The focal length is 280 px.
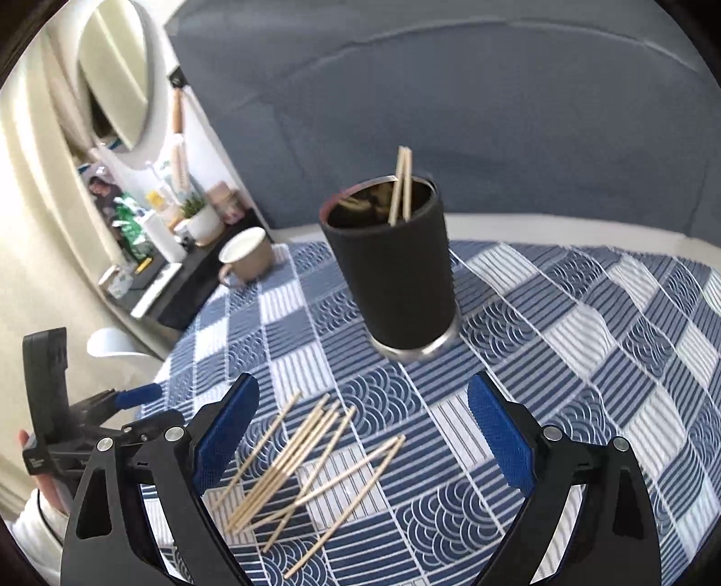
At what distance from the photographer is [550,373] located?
8.91 inches

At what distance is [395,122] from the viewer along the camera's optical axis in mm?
362

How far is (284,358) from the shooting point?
0.354 m

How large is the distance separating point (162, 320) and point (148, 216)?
25.9 cm

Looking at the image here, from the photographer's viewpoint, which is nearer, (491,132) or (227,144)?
(491,132)

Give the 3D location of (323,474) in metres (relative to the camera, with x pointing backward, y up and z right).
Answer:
(-0.231, -0.177, -0.036)

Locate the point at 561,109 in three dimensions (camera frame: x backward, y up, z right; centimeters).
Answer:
(-23.7, 24.6, 26.7)

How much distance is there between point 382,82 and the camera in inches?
12.46

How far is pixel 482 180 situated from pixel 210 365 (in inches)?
20.27

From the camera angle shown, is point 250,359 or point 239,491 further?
point 250,359

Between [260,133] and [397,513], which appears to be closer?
[397,513]

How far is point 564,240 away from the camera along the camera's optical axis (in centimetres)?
33.8

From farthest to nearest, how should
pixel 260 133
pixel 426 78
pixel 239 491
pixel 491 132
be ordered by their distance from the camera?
pixel 260 133
pixel 491 132
pixel 426 78
pixel 239 491

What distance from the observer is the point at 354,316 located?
1.209ft

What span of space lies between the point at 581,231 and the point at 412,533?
463 millimetres

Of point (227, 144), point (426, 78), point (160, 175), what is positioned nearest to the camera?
point (426, 78)

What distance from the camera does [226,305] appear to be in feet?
1.596

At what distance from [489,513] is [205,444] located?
8.95 inches

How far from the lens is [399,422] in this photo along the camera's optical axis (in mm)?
250

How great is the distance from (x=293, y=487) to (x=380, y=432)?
0.108 m

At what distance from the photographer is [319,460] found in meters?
0.241

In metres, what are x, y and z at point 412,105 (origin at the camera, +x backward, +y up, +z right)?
(-0.331, 0.268, 0.074)

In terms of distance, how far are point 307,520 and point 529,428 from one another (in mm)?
241
